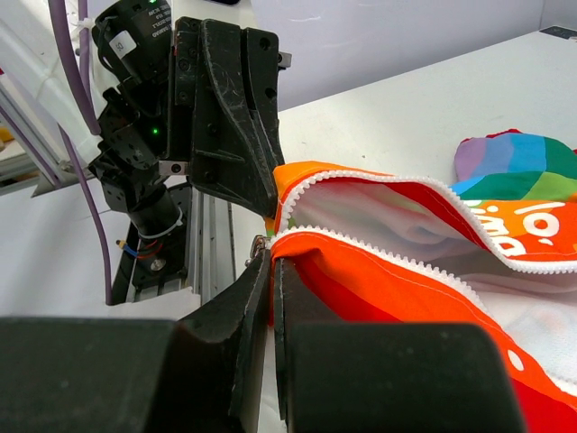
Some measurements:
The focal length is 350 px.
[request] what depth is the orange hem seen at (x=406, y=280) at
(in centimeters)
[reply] 14.0 centimeters
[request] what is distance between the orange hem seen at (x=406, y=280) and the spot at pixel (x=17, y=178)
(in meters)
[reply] 0.973 meters
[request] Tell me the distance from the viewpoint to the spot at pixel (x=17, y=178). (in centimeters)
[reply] 82.0 centimeters
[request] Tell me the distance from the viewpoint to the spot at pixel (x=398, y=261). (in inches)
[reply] 5.9 inches
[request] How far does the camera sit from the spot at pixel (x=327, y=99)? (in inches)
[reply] 28.2 inches
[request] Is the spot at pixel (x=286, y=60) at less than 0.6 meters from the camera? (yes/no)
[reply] yes
